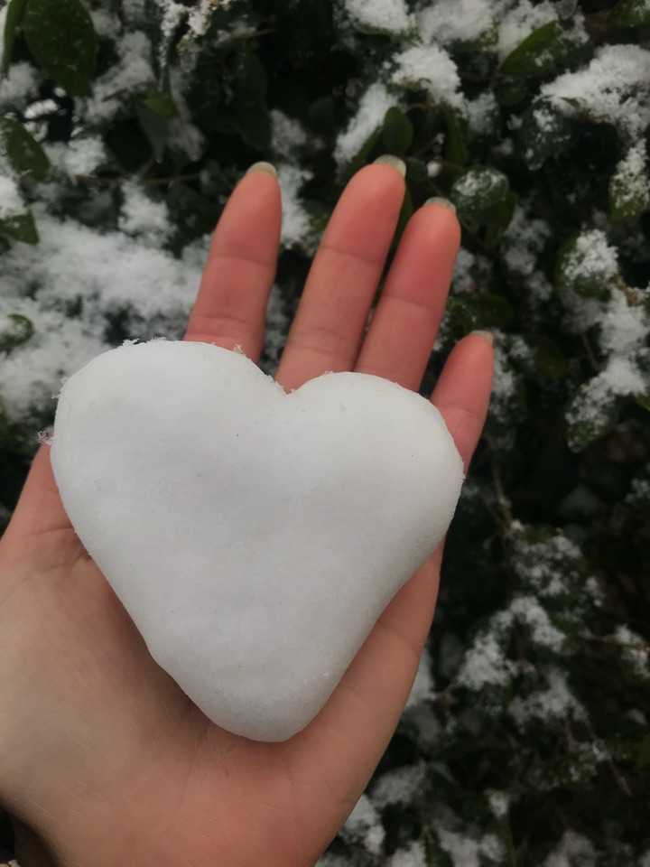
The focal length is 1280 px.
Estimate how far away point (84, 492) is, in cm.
32.7
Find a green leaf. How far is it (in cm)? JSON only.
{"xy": [252, 102], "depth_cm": 36.7}
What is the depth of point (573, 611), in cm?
38.2
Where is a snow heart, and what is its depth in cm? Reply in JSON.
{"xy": [250, 516], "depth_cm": 32.6}
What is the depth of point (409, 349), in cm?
36.6
